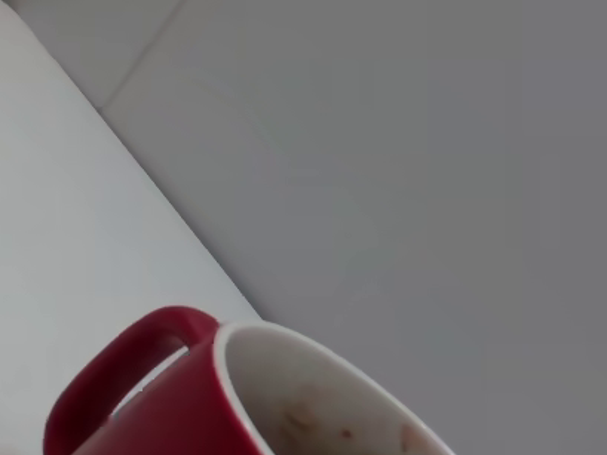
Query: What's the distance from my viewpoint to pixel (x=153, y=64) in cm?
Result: 68.6
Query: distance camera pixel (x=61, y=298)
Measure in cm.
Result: 38.7
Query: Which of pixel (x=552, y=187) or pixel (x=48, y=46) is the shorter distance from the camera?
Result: pixel (x=552, y=187)
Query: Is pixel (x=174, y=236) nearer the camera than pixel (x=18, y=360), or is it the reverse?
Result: pixel (x=18, y=360)
